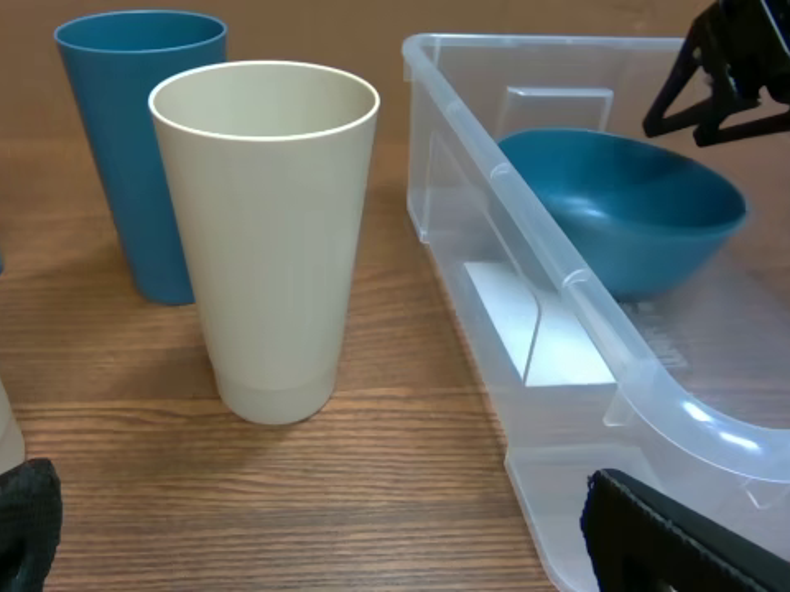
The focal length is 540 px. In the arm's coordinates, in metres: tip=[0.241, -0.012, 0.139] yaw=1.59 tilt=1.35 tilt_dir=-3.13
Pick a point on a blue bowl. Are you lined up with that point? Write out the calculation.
Blue bowl: pixel (647, 211)
Where the gripper would land if lowered straight down: below the image
Error right in the image ≈ 0.248 m
Error up in the image ≈ 0.304 m
Image right, in the arm's axes = (cos(yaw), sin(yaw)) = (cos(1.59), sin(1.59)) = (-0.019, 1.000)
Image up, in the arm's axes = (-sin(yaw), cos(yaw)) = (-1.000, -0.019)
Move = error right × image right + error up × image up = 0.248 × (-0.019, 1.000) + 0.304 × (-1.000, -0.019) = (-0.309, 0.242) m
Target = tip + move = (0.241, -0.012) + (-0.309, 0.242) = (-0.068, 0.230) m
Length of the move = √((-0.309)² + 0.242²) = 0.392 m
Lined up (within 0.02 m)? 0.392 ≥ 0.02, so no
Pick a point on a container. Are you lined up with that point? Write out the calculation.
Container: pixel (680, 388)
Where the gripper would land if lowered straight down: below the image
Error right in the image ≈ 0.099 m
Error up in the image ≈ 0.045 m
Image right, in the arm's axes = (cos(yaw), sin(yaw)) = (cos(1.59), sin(1.59)) = (-0.019, 1.000)
Image up, in the arm's axes = (-sin(yaw), cos(yaw)) = (-1.000, -0.019)
Move = error right × image right + error up × image up = 0.099 × (-0.019, 1.000) + 0.045 × (-1.000, -0.019) = (-0.047, 0.098) m
Target = tip + move = (0.241, -0.012) + (-0.047, 0.098) = (0.194, 0.086) m
Length of the move = √((-0.047)² + 0.098²) = 0.109 m
Lined up (within 0.02 m)? 0.109 ≥ 0.02, so no
